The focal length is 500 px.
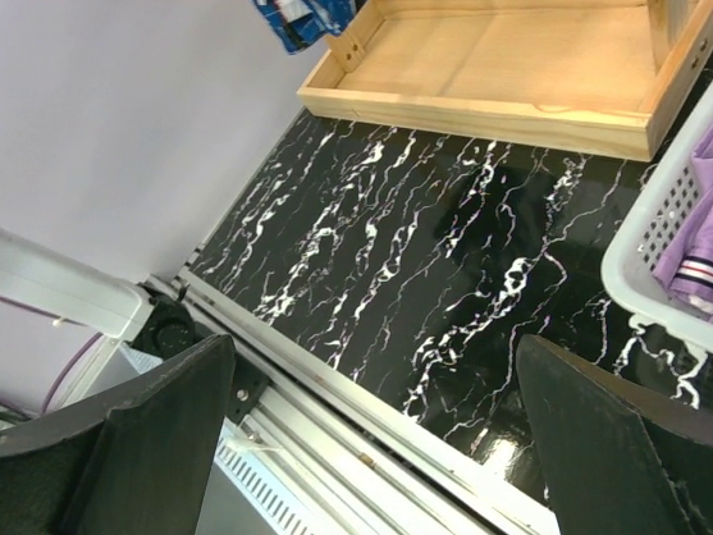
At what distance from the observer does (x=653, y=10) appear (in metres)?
0.458

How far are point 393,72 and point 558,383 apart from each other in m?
0.775

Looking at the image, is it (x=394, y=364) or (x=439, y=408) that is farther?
(x=394, y=364)

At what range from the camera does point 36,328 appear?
80.9cm

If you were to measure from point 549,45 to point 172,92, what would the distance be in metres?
0.589

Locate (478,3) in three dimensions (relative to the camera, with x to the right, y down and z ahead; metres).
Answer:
(0.183, -0.398, 0.749)

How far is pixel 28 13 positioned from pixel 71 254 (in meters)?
0.340

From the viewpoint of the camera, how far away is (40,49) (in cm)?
71.1

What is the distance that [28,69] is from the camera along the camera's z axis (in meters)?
0.708

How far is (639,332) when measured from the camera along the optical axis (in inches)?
16.50

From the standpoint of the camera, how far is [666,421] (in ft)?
0.252

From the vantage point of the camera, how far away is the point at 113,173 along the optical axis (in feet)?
2.685

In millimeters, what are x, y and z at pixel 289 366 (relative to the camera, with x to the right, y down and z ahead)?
(-82, 123, 622)

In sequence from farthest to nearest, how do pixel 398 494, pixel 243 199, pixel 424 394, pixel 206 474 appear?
pixel 243 199
pixel 424 394
pixel 398 494
pixel 206 474

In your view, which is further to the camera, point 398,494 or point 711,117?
point 398,494

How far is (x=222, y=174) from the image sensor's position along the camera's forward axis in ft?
3.078

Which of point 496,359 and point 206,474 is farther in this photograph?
point 496,359

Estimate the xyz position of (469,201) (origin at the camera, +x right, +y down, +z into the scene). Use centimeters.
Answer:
(13.5, -7.9, 59.7)

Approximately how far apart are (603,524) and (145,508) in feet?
0.280

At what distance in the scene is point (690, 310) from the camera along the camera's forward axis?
0.388 metres

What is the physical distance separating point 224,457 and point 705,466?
615 mm

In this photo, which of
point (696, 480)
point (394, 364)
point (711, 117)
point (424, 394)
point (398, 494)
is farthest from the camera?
point (394, 364)

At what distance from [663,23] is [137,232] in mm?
800
